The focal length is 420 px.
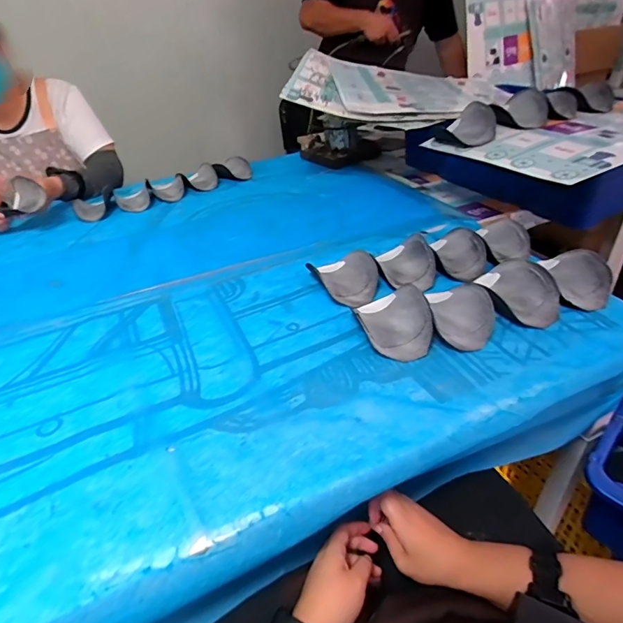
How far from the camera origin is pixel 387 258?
0.819 meters

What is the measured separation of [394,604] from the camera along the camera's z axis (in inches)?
17.40

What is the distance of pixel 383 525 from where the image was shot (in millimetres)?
502

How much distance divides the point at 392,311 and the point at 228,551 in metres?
0.397

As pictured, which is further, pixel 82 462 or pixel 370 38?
pixel 370 38

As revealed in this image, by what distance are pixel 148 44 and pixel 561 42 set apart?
2.084 meters

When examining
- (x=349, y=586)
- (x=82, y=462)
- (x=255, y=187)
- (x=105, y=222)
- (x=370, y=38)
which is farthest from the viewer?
(x=370, y=38)

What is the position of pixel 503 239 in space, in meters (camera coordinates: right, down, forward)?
(0.380, -0.143, 0.829)

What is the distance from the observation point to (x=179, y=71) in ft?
8.079

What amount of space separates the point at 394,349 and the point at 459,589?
28.5 cm

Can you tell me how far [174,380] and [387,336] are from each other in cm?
30.9

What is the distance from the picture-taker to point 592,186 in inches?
36.75

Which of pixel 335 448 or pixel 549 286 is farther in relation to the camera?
pixel 549 286

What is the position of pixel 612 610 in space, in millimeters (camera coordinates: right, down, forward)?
(270, 268, 384)

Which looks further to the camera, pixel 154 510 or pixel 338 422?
pixel 338 422

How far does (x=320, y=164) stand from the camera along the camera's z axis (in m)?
1.392

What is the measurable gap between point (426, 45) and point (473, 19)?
0.410m

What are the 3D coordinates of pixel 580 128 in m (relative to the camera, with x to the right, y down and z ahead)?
(0.564, -0.384, 0.878)

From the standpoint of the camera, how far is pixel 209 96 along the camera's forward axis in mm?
2557

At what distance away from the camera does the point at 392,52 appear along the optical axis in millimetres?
1621

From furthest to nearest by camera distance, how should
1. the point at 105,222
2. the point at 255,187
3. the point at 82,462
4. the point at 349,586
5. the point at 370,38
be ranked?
the point at 370,38 → the point at 255,187 → the point at 105,222 → the point at 82,462 → the point at 349,586

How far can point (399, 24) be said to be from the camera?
1.552 m

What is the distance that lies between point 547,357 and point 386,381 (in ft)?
0.725
